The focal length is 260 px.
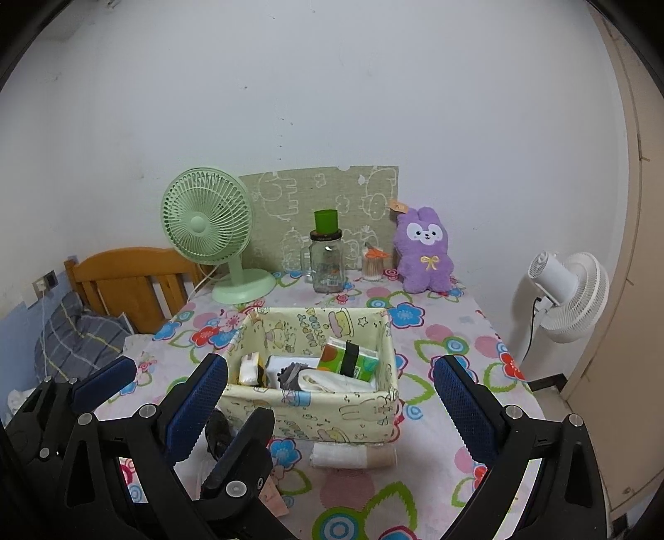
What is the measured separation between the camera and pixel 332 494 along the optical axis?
0.202 metres

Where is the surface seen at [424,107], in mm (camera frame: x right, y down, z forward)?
(242, -454, 507)

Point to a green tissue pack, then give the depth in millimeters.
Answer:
[348, 359], 312 millimeters

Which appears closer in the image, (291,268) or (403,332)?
(403,332)

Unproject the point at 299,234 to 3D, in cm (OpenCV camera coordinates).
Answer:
(-8.3, -13.9, 69.1)

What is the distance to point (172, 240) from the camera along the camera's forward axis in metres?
0.490

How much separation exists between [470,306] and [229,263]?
578 millimetres

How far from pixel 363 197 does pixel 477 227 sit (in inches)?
13.46

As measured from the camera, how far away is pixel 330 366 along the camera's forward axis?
316 millimetres

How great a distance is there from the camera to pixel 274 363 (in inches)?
14.98

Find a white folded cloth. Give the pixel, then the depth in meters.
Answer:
[332,380], 0.267 meters

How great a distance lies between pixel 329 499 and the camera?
197mm

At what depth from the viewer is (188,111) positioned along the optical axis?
0.533 meters

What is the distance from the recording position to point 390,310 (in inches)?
20.21

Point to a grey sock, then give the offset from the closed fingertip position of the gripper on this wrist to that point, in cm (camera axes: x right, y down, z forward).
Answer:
(290, 374), offset (-5.2, 7.9, 18.4)

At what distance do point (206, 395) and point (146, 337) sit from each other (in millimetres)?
720

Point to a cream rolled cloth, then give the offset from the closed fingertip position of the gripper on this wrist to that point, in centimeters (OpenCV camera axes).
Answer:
(352,455), offset (2.4, 15.2, 10.6)

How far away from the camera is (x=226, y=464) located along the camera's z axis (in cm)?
6.6

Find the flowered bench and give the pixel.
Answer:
(448, 332)

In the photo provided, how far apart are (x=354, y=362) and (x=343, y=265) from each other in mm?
311

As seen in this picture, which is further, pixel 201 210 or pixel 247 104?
pixel 247 104

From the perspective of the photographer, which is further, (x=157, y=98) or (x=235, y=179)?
(x=157, y=98)

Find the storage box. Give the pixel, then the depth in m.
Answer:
(315, 409), 0.227 m
